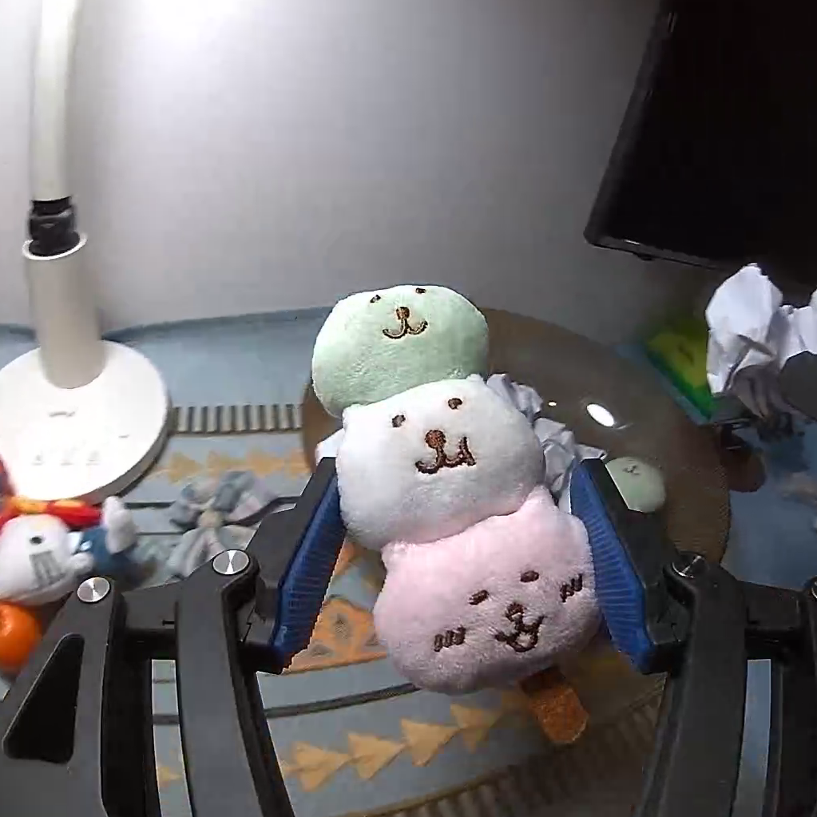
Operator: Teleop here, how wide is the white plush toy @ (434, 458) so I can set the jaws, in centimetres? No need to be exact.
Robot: 5
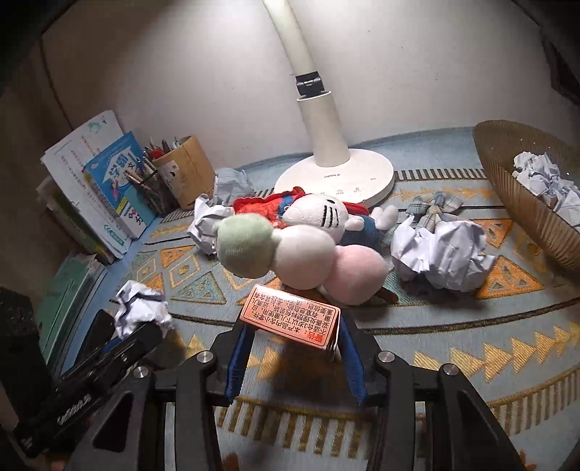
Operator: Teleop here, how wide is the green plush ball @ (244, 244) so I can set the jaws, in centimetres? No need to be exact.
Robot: 4
